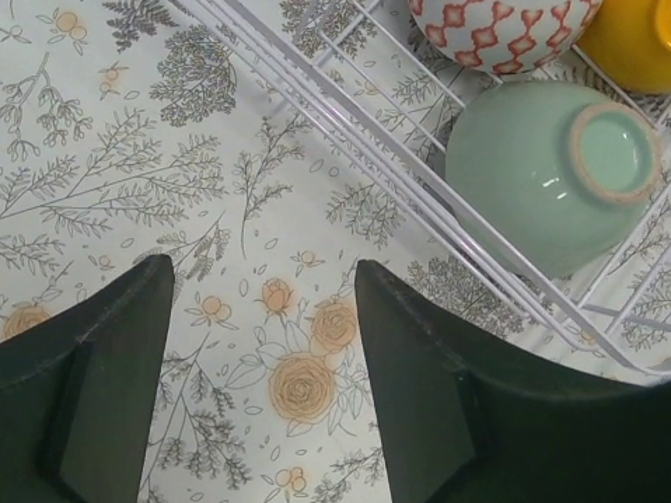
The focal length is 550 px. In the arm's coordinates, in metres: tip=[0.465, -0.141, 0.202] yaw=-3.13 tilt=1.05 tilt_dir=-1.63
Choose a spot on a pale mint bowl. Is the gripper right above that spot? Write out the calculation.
Pale mint bowl: at (556, 163)
Spot straight below the gripper: (229, 284)
Gap right in the image ≈ 0.159 m
Gap up in the image ≈ 0.058 m
Image right, in the arm's axes = (cos(yaw), sin(yaw)) = (cos(-3.13), sin(-3.13)) = (-1.000, -0.012)
Image up, in the arm's axes = (-sin(yaw), cos(yaw)) = (0.012, -1.000)
Move = gap right · image right + gap up · image up = 0.159 · (-1.000, -0.012) + 0.058 · (0.012, -1.000) = (-0.158, -0.060) m
New position = tip + move = (0.465, -0.141) + (-0.158, -0.060) = (0.307, -0.201) m
Distance to move = √((-0.158)² + (-0.060)²) = 0.169 m
Lined up (within 0.02 m)? 0.169 ≥ 0.02, so no
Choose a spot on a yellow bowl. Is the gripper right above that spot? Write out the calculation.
Yellow bowl: at (657, 37)
Spot straight below the gripper: (229, 284)
Gap right in the image ≈ 0.235 m
Gap up in the image ≈ 0.136 m
Image right, in the arm's axes = (cos(yaw), sin(yaw)) = (cos(-3.13), sin(-3.13)) = (-1.000, -0.012)
Image up, in the arm's axes = (-sin(yaw), cos(yaw)) = (0.012, -1.000)
Move = gap right · image right + gap up · image up = 0.235 · (-1.000, -0.012) + 0.136 · (0.012, -1.000) = (-0.233, -0.139) m
New position = tip + move = (0.465, -0.141) + (-0.233, -0.139) = (0.232, -0.280) m
Distance to move = √((-0.233)² + (-0.139)²) = 0.271 m
Lined up (within 0.02 m)? 0.271 ≥ 0.02, so no
